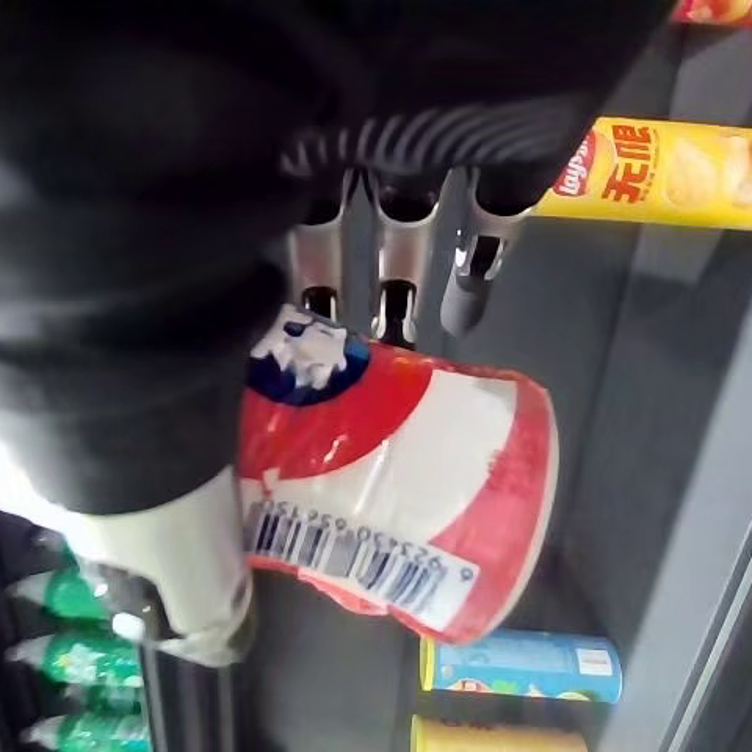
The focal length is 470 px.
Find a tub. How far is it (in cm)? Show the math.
Location: (409, 486)
Endpoints: (365, 613), (419, 354)
Span in pixels = √((419 - 365)² + (613 - 354)²) = 265 px
Real span ≈ 5.4 cm
Depth = focal length × real span / span in pixels = 470 × 5.4 / 265 = 9.6 cm
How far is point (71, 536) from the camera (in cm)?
7.0
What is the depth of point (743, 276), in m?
0.344
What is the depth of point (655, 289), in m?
0.451
